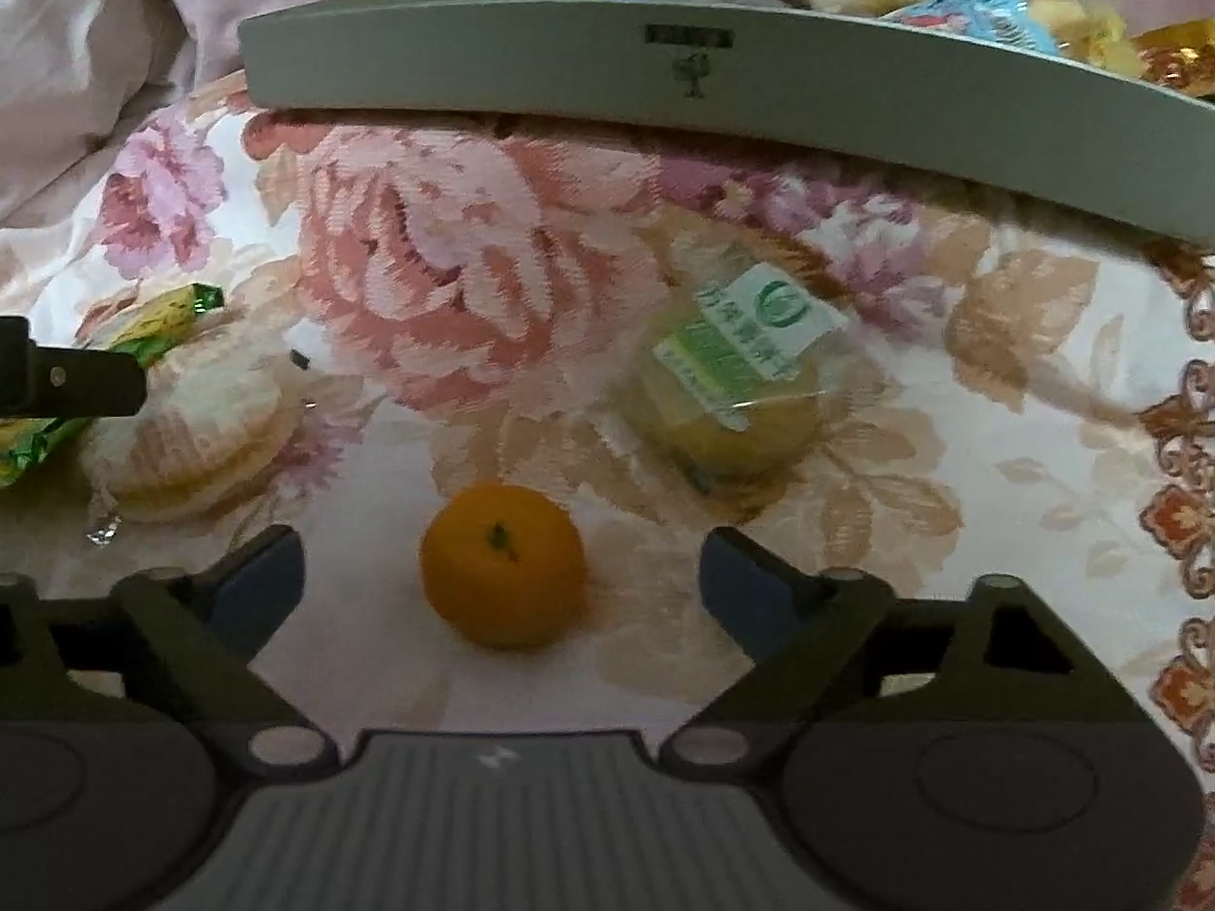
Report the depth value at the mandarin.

About 0.142 meters.

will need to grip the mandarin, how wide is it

About 0.036 meters.

